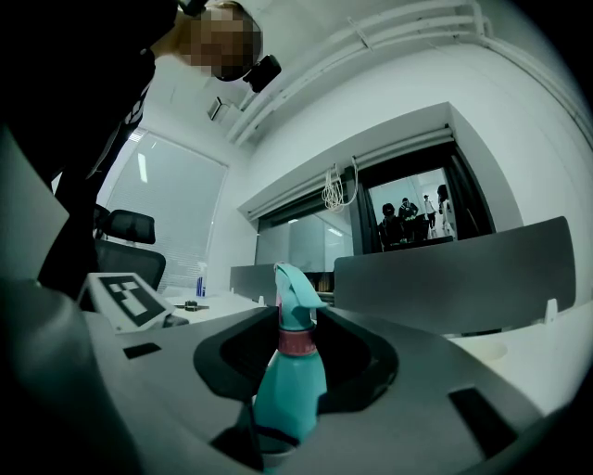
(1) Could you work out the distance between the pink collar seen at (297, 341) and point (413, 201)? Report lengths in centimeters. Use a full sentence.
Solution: The straight-line distance between the pink collar seen at (297, 341) and point (413, 201) is 121.6 cm.
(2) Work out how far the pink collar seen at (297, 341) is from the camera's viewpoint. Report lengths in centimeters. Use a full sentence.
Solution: The z-distance from the camera to the pink collar seen at (297, 341) is 9.7 cm.
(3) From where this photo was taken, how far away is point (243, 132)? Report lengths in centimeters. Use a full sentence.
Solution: From the viewpoint of this photo, point (243, 132) is 157.6 cm away.
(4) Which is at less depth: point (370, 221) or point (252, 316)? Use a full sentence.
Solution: Between point (370, 221) and point (252, 316), the one that comes first in depth is point (252, 316).
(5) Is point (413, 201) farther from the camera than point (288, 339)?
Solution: Yes
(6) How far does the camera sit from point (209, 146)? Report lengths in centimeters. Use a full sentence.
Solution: The camera depth at point (209, 146) is 147.4 cm.
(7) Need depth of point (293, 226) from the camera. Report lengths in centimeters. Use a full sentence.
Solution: From where the picture was taken, point (293, 226) is about 161.9 cm away.
